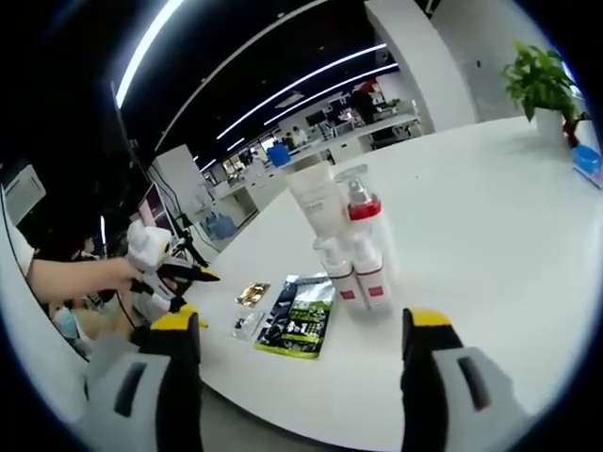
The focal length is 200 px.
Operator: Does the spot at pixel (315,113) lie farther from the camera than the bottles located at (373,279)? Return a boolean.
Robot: true
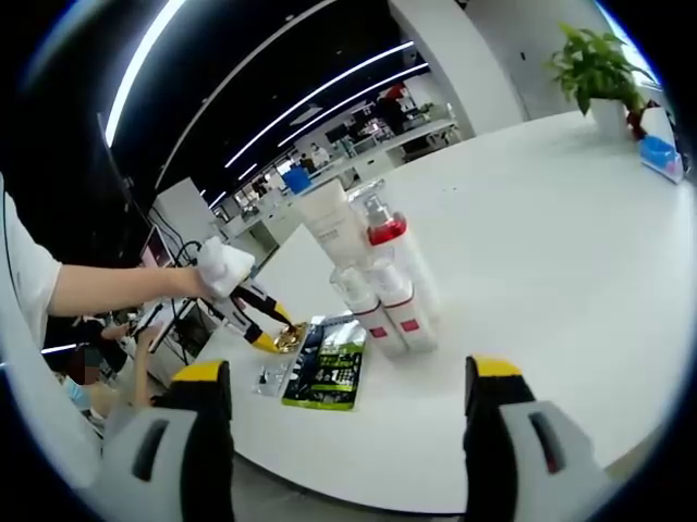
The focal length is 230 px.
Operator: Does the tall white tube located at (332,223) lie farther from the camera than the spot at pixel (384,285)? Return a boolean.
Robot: true
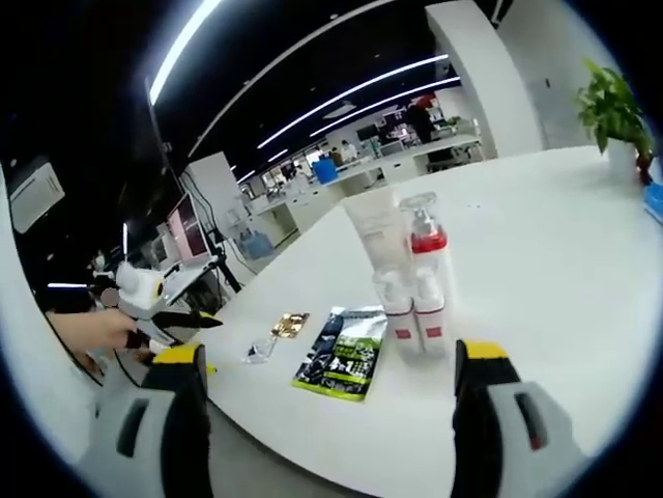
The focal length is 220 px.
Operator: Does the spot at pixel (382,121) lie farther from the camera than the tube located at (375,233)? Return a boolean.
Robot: true
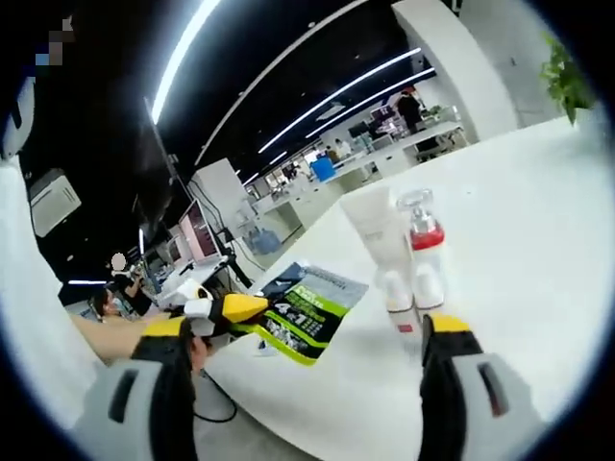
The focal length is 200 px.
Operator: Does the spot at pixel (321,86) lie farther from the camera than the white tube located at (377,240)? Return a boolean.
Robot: true
